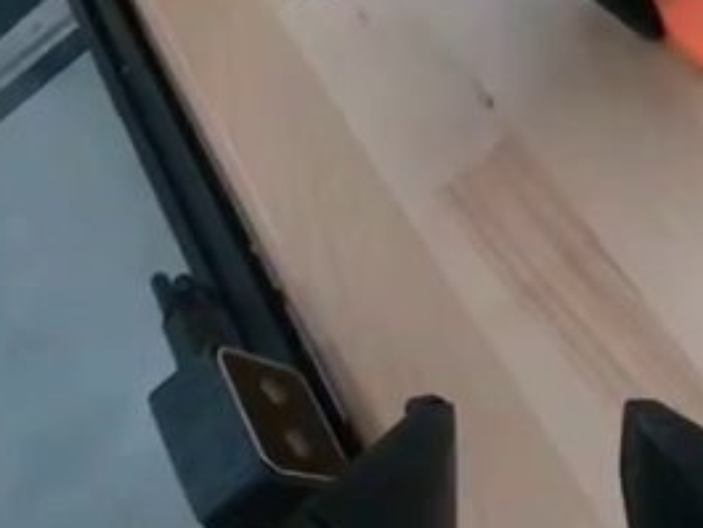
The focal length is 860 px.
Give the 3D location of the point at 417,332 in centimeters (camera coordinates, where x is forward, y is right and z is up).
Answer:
(28.1, 2.2, -2.2)

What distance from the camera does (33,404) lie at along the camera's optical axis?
1.480m

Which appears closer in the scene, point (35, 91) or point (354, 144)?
point (354, 144)

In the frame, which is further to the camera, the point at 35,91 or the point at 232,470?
the point at 35,91

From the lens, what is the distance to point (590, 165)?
273 millimetres

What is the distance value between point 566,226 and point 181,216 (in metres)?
0.150

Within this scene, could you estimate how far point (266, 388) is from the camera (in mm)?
254

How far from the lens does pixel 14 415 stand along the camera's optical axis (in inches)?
58.61

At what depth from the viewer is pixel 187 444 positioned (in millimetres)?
238

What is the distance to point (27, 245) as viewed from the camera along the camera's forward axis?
161.5cm

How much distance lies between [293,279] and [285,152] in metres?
0.052

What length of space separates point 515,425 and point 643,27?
135 mm

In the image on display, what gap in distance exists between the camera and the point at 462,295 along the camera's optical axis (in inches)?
10.93

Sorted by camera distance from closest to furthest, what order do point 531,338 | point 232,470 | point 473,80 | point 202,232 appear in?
point 232,470
point 531,338
point 473,80
point 202,232

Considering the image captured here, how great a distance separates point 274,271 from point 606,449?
0.136m

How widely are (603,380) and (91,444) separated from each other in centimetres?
126.8

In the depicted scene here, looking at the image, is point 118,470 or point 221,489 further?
point 118,470

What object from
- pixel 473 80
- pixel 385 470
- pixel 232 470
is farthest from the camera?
pixel 473 80

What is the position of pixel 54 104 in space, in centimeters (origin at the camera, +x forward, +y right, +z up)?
(171.2, -54.8, 29.7)

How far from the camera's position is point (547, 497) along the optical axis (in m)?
0.244

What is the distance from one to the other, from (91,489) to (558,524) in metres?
1.244

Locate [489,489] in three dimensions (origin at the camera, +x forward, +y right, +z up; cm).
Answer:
(25.3, 4.1, -6.7)

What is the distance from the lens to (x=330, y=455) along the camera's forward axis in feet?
0.836
